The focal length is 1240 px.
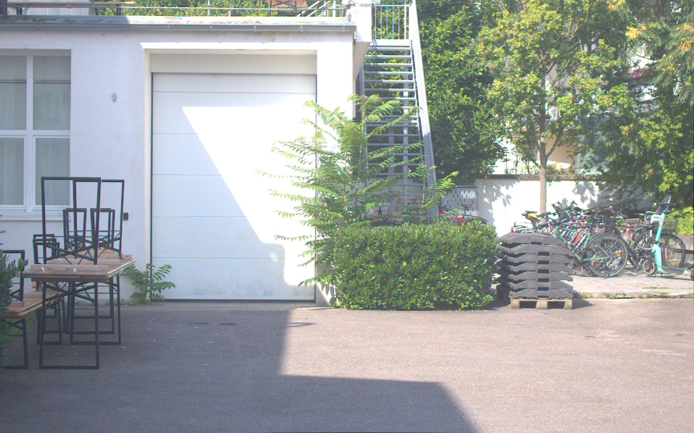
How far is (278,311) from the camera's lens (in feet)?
52.9

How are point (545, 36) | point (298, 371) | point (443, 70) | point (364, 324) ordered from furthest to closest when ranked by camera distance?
1. point (443, 70)
2. point (545, 36)
3. point (364, 324)
4. point (298, 371)

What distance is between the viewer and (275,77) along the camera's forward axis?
1833 cm

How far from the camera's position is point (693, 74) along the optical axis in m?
23.8

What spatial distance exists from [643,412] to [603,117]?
19.2m

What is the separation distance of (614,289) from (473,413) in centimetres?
1040

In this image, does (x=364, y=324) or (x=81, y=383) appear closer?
(x=81, y=383)

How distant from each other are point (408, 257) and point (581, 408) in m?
6.96

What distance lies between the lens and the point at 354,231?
16051mm

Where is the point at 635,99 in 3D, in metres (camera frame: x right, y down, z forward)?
(5.51, -2.11, 23.45)

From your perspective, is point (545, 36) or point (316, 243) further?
point (545, 36)

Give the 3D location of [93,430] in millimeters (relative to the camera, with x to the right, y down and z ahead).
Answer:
(-1538, 1330, 7573)

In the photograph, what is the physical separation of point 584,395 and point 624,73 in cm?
1863

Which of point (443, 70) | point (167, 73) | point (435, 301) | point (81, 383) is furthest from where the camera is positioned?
point (443, 70)

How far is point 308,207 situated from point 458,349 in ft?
21.9

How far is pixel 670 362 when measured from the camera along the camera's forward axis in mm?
11506

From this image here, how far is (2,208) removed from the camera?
18.0m

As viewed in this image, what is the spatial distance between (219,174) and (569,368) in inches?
341

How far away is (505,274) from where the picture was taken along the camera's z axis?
16.3 metres

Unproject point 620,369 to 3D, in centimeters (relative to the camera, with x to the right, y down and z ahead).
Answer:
(243, 138, 1090)

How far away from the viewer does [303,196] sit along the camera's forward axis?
722 inches

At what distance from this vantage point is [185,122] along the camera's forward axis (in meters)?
18.3
